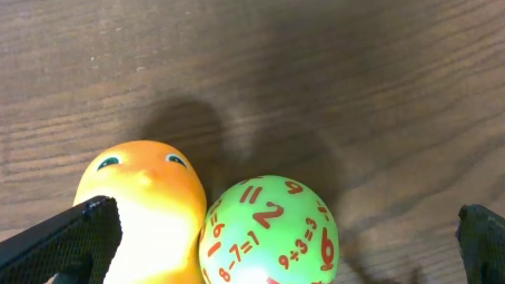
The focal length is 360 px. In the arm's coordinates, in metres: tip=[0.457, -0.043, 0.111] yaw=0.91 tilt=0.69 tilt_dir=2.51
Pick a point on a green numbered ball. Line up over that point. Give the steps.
Green numbered ball: pixel (268, 250)
Going straight down, the gripper lands at: (289, 217)
Gap right in the picture: about -0.008 m
Gap up in the picture: about -0.013 m
Picture right, in the arm's axes = (cos(yaw), sin(yaw)) = (cos(0.91), sin(0.91)) = (0.614, 0.790)
Picture up, in the arm's axes = (-sin(yaw), cos(yaw)) = (-0.790, 0.614)
Move = gap right * picture right + gap up * picture up = -0.008 * (0.614, 0.790) + (-0.013) * (-0.790, 0.614) = (0.005, -0.014) m
Goal = tip + move = (0.457, -0.043) + (0.005, -0.014) = (0.462, -0.057) m
Distance to move = sqrt(0.005^2 + (-0.014)^2) = 0.015 m
Lined up to begin with (within 0.02 m)? 0.015 < 0.02, so yes
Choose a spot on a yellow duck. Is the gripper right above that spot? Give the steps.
Yellow duck: pixel (141, 173)
Going straight down, the gripper lands at: (289, 217)
Gap right in the picture: about -0.064 m
Gap up in the picture: about 0.017 m
Picture right, in the arm's axes = (cos(yaw), sin(yaw)) = (cos(0.91), sin(0.91)) = (0.614, 0.790)
Picture up, in the arm's axes = (-sin(yaw), cos(yaw)) = (-0.790, 0.614)
Move = gap right * picture right + gap up * picture up = -0.064 * (0.614, 0.790) + 0.017 * (-0.790, 0.614) = (-0.053, -0.040) m
Goal = tip + move = (0.457, -0.043) + (-0.053, -0.040) = (0.404, -0.083) m
Distance to move = sqrt((-0.053)^2 + (-0.040)^2) = 0.066 m
Lined up (within 0.02 m)? 0.066 >= 0.02, so no
